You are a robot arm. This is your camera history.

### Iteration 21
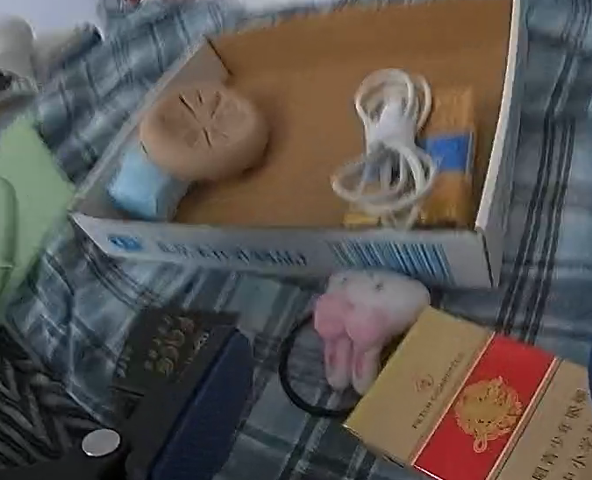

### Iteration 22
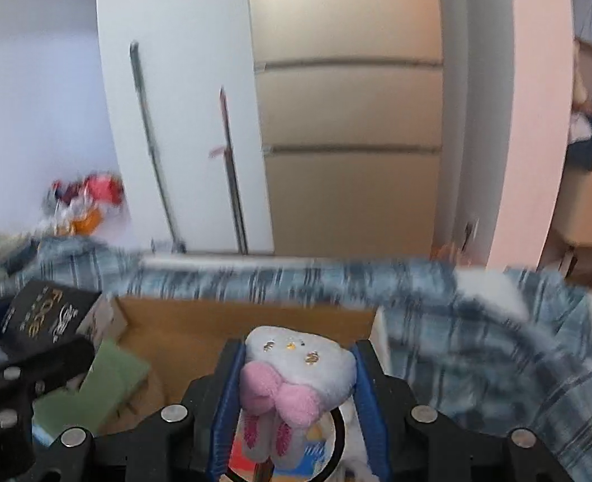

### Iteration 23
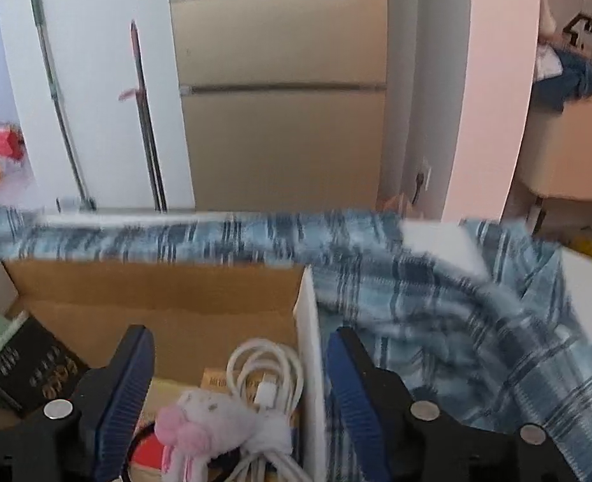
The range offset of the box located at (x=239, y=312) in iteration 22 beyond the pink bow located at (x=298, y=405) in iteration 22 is 0.177 metres.

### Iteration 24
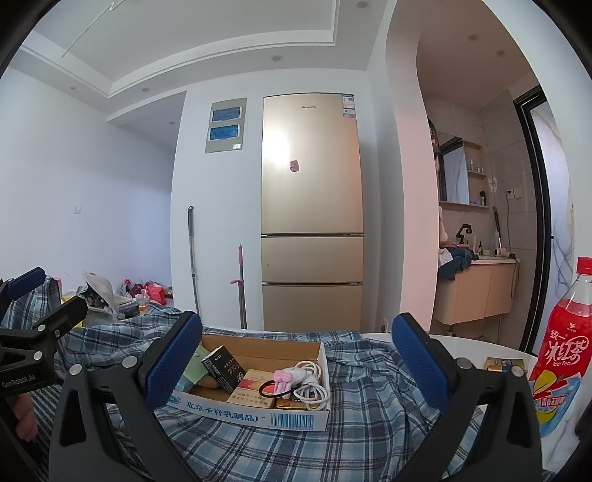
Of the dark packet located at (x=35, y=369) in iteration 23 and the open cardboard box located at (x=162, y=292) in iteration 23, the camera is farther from the open cardboard box.
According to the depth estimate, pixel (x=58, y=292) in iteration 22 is 0.143 metres from the camera.
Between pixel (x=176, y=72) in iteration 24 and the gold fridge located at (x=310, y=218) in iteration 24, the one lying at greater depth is pixel (x=176, y=72) in iteration 24.
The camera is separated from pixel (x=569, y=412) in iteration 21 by 0.145 metres.
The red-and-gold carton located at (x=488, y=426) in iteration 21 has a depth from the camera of 0.155 metres.
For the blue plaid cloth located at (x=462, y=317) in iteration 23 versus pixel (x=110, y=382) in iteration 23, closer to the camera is pixel (x=110, y=382) in iteration 23.
